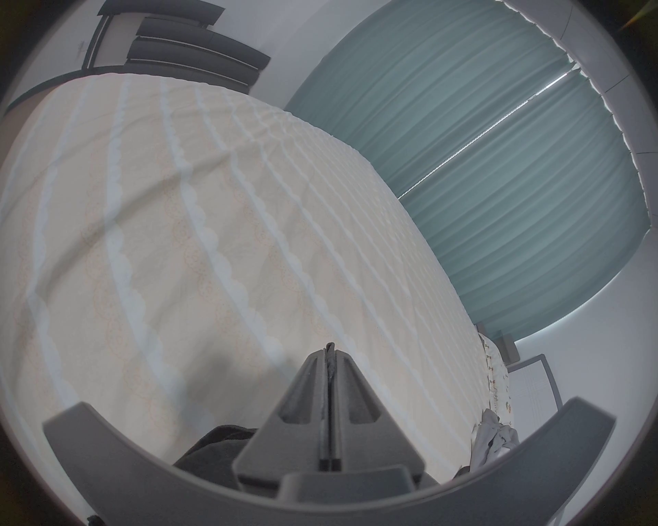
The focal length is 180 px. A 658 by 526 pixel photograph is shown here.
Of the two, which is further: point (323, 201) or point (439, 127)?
point (439, 127)

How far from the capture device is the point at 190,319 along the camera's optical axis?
105mm

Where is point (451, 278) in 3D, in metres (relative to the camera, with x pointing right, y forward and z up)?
(1.048, 1.319, -0.131)

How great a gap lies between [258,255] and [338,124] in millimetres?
1798

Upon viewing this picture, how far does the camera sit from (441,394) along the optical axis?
0.927ft

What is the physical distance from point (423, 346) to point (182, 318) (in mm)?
394

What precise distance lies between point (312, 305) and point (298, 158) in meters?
0.332

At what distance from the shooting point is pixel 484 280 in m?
1.170

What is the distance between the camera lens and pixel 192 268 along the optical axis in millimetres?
122

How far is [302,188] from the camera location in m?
0.300

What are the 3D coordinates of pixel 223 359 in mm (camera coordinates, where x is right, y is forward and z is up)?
(-76, 108, -71)

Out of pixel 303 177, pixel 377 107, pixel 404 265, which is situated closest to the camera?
pixel 303 177

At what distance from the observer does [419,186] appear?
4.056ft

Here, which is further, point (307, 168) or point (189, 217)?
point (307, 168)

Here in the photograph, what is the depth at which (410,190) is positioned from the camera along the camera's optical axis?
1.288m

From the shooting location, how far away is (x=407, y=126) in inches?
44.01

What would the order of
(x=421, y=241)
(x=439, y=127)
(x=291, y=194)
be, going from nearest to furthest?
(x=291, y=194), (x=421, y=241), (x=439, y=127)

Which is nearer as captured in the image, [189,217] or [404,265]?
[189,217]

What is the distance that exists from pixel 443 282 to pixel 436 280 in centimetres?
16.7

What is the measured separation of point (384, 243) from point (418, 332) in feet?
0.744

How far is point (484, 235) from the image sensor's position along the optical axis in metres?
1.082

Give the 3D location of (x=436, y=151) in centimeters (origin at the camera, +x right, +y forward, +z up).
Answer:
(82.1, 107.8, 84.4)

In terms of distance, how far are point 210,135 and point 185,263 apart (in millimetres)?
223
